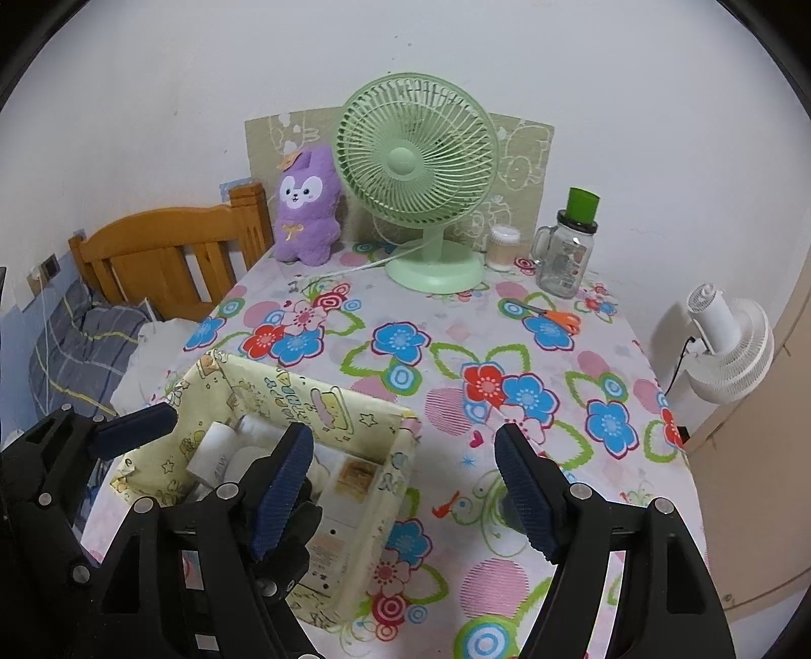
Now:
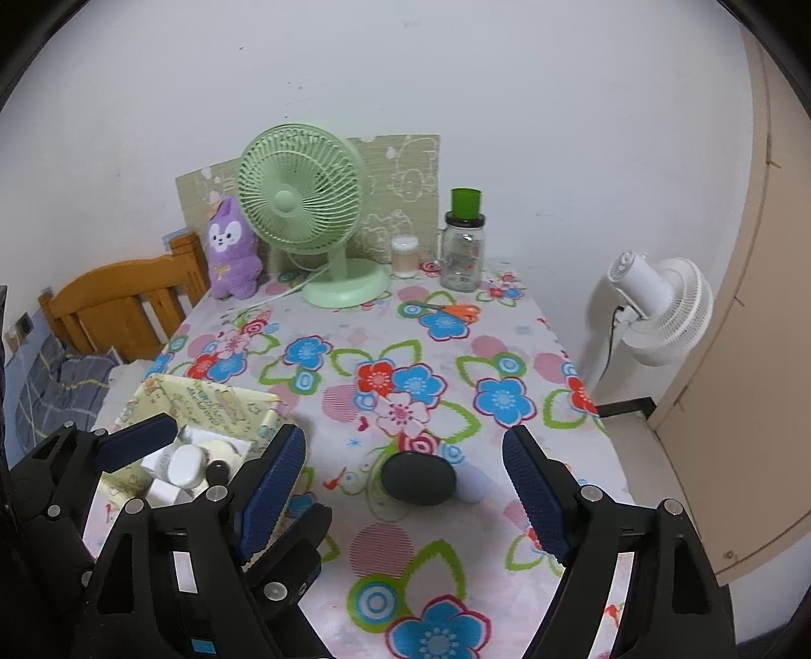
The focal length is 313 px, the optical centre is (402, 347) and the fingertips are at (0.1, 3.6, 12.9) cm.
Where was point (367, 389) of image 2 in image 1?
[477, 396]
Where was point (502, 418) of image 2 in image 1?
[611, 447]
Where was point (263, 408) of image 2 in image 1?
[385, 422]
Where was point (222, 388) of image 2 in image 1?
[319, 385]
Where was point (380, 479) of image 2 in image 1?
[496, 507]
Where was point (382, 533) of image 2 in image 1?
[497, 569]
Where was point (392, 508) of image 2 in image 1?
[509, 541]
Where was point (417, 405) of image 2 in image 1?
[532, 422]
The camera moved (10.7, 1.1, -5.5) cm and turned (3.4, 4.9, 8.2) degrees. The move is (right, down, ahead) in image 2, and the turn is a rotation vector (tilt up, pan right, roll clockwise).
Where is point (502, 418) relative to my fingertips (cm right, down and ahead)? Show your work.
Match in image 1: (611, 447)
Lens distortion: too large to triangulate
Depth ≈ 35.0 cm
Right of the camera ≈ 11.8 cm
Down from the camera ≈ 8.5 cm
From the fingertips = (right, down, depth) − fingertips = (11.8, 8.5, 35.0) − (0.1, 3.6, 12.9) = (11.7, 4.9, 22.1) cm
Between the fingers? no
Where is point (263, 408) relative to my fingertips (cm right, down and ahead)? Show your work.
Match in image 1: (385, 422)
Lens distortion: too large to triangulate
Depth ≈ 26.8 cm
Right of the camera ≈ -13.0 cm
Down from the camera ≈ 5.7 cm
From the fingertips = (right, down, depth) − fingertips = (-13.0, 5.7, 26.8) − (0.1, 3.6, 12.9) = (-13.1, 2.1, 13.9) cm
Between the fingers? no
